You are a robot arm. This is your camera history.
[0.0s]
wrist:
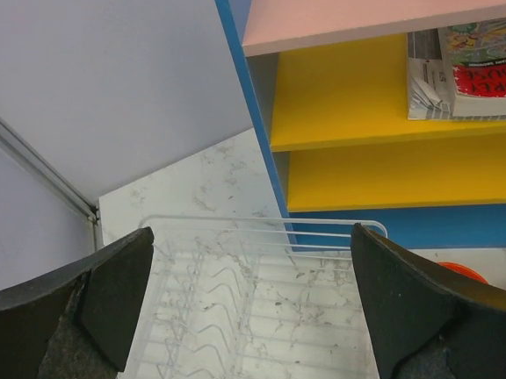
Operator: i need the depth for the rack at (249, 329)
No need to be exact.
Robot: Roughly 22 inches
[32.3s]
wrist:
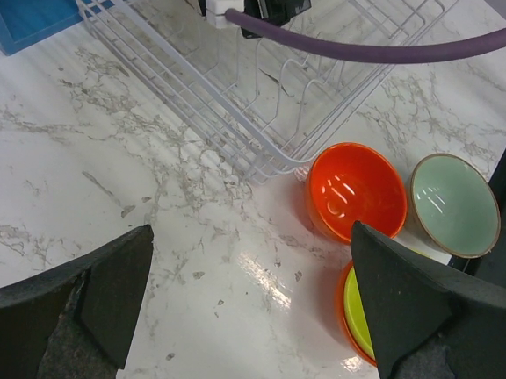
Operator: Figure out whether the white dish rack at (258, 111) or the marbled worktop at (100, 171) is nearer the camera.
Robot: The marbled worktop
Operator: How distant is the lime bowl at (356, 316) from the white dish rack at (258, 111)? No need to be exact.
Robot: Roughly 10 inches
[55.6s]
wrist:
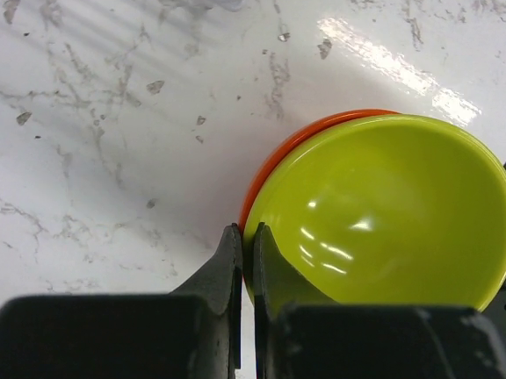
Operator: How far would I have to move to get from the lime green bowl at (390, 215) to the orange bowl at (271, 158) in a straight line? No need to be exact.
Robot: Roughly 3 inches
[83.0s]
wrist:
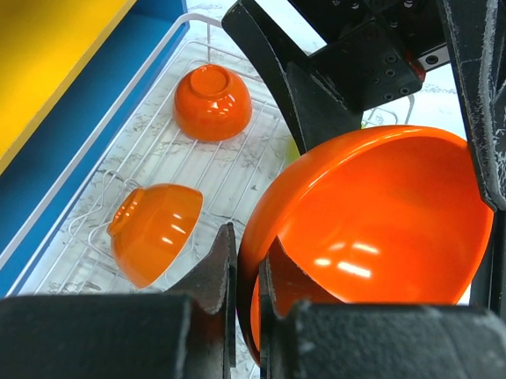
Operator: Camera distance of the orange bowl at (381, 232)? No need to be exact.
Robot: Roughly 7 inches
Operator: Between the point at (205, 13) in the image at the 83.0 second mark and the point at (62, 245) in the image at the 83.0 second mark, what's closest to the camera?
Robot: The point at (62, 245) in the image at the 83.0 second mark
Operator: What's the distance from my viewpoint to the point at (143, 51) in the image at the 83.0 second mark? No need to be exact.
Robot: Roughly 21 inches
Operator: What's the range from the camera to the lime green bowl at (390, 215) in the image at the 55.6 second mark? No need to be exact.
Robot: Roughly 7 inches
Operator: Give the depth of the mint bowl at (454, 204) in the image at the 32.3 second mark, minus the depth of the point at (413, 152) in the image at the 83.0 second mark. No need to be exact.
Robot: 11 inches
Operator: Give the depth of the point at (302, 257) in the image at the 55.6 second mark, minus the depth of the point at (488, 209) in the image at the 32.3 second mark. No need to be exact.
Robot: -9 inches
